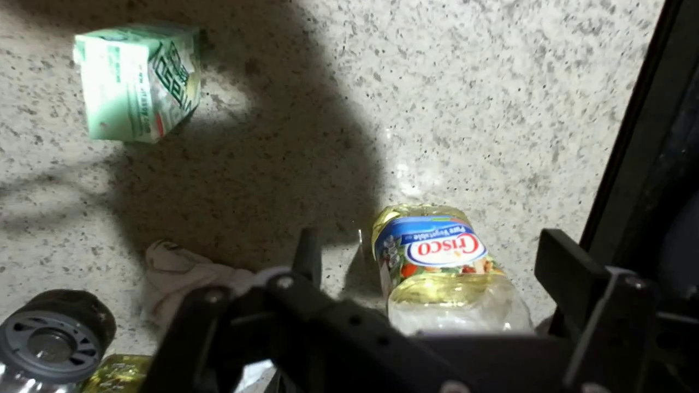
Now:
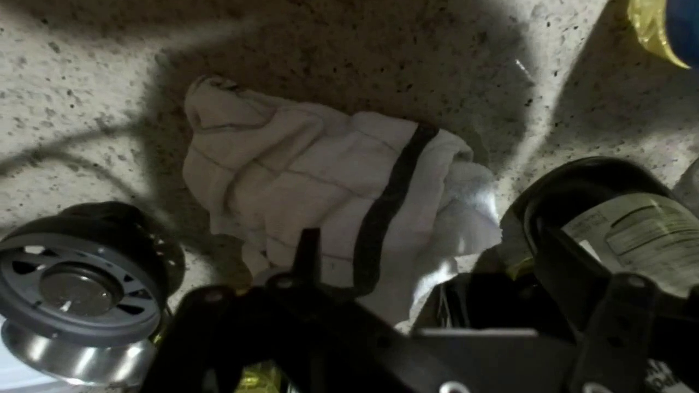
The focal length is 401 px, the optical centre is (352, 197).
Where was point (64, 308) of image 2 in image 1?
[38, 355]
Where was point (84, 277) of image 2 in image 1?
[58, 337]
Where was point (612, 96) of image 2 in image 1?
[371, 280]
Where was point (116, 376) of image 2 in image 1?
out of view
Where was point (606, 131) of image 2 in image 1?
[371, 296]
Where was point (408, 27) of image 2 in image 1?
[269, 235]
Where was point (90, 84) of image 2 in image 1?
[97, 231]
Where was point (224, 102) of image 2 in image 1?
[168, 256]
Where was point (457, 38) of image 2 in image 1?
[293, 244]
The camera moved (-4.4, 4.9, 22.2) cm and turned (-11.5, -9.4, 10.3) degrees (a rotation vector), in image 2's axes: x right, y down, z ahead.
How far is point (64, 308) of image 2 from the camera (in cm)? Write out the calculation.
In image 1: (38, 355)
Lens distortion: small
Without the rotation = (38, 355) rotated by (11.5, 9.4, -10.3) degrees = (168, 297)
Disparity in x = 168 - 64 = 104 px
Pixels from centre = 168 - 352 = -184 px
Depth = (focal length · move right - pixels from centre · move ahead) / disparity = (401 · (-4.4) - (-184) · 22.2) / 104 = (-1764.4 - (-4084.8)) / 104 = 2320.4 / 104 = 22.3 cm
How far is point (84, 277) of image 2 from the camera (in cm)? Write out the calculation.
In image 1: (58, 337)
Lens distortion: small
Without the rotation = (58, 337) rotated by (11.5, 9.4, -10.3) degrees = (179, 281)
Disparity in x = 179 - 84 = 95 px
Pixels from centre = 179 - 352 = -173 px
Depth = (focal length · move right - pixels from centre · move ahead) / disparity = (401 · (-4.4) - (-173) · 22.2) / 95 = (-1764.4 - (-3840.6)) / 95 = 2076.2 / 95 = 21.9 cm
